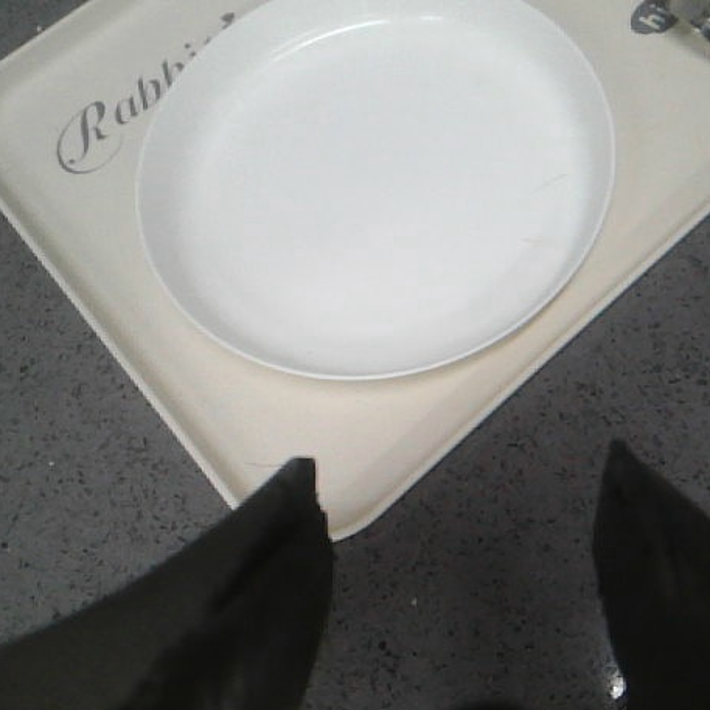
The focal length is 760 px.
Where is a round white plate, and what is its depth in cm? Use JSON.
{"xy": [376, 177], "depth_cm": 31.3}
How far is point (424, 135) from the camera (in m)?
0.318
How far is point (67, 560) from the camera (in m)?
0.267
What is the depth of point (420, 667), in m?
0.244
